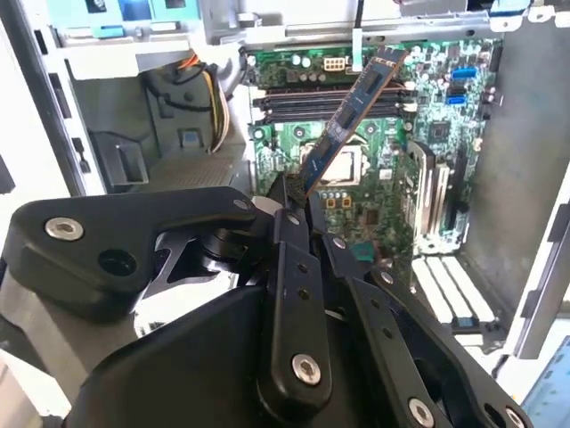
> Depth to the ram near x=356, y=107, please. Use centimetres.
14.4 cm.
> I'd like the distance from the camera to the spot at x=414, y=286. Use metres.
0.390 m.
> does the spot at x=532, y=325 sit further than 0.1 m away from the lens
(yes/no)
Yes.
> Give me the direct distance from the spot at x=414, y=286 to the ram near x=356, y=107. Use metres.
0.299 m.
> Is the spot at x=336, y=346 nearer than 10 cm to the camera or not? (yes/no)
Yes.
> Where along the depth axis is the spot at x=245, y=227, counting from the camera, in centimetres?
11.1 cm.
